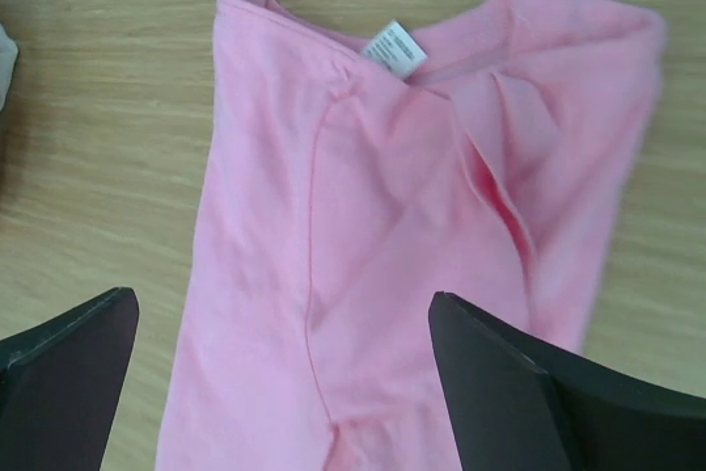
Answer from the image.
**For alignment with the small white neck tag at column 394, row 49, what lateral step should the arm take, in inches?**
2.3 inches right

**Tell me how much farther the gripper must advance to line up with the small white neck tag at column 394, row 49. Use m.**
0.176 metres

